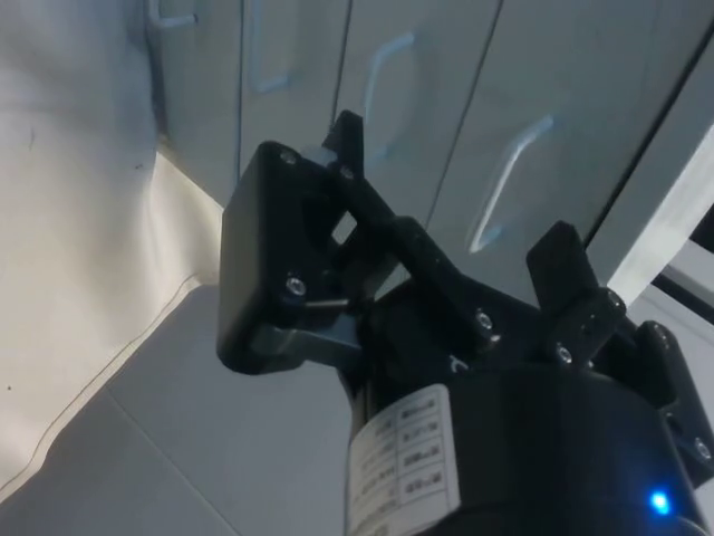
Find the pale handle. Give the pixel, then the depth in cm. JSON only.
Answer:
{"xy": [499, 185], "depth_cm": 28.8}

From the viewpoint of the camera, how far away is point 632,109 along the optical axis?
0.844 feet

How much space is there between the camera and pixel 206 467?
50.95 inches

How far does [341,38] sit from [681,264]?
1512 millimetres

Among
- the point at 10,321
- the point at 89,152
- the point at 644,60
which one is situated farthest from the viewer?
the point at 10,321

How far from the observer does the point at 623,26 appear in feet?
0.804

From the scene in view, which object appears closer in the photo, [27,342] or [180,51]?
[180,51]

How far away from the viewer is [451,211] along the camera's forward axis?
350 mm

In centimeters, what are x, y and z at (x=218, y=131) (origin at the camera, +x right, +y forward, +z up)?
(-9.6, 46.5, 10.2)

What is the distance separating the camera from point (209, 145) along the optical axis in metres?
0.482

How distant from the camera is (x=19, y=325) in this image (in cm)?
54.6

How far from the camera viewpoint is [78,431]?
4.453 ft

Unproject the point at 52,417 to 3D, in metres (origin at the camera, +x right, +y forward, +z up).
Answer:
(-0.294, 0.656, -0.131)

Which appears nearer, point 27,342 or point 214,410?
point 27,342

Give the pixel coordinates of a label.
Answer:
(411, 469)

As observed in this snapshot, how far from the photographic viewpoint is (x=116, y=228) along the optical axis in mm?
545

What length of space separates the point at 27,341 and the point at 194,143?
225mm

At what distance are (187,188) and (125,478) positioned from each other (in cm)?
90.9

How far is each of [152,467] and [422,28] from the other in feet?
3.900
